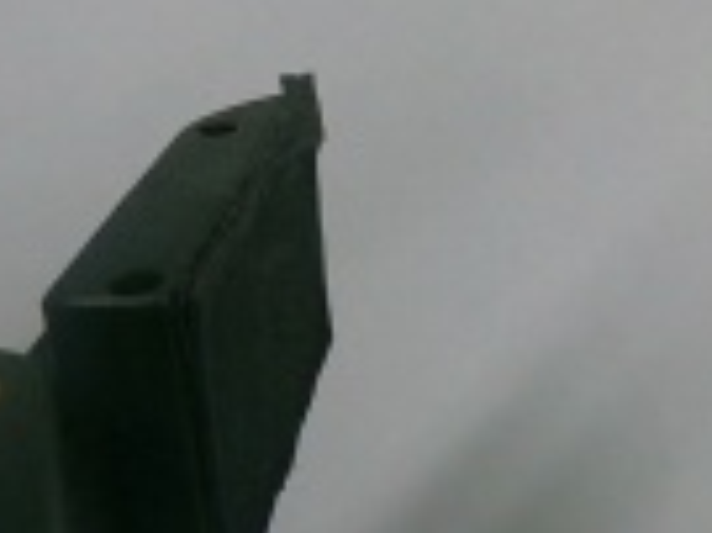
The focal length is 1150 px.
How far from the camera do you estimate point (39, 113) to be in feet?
0.521

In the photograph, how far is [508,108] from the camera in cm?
16.6

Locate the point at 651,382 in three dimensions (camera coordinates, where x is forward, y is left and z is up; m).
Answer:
(0.145, -0.038, -0.015)

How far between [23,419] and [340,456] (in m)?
0.065

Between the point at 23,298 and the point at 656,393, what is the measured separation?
7.8cm

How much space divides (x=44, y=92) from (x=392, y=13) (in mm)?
50

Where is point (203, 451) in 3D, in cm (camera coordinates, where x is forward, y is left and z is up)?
(8.1, 1.0, -1.2)

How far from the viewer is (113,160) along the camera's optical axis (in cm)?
15.6

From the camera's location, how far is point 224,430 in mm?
83

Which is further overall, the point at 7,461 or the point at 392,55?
the point at 392,55

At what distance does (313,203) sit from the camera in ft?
0.351

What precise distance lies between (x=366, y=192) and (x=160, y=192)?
0.218 ft

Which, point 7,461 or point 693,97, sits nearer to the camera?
point 7,461

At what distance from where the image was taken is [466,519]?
134 mm

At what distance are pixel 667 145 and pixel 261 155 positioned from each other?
0.088 m

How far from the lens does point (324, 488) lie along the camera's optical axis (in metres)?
0.135

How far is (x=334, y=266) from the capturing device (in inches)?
5.91

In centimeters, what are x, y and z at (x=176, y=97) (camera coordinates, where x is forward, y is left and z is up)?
(16.2, 2.4, 2.3)

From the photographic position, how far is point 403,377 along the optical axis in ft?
0.468

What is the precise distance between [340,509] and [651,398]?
0.138ft
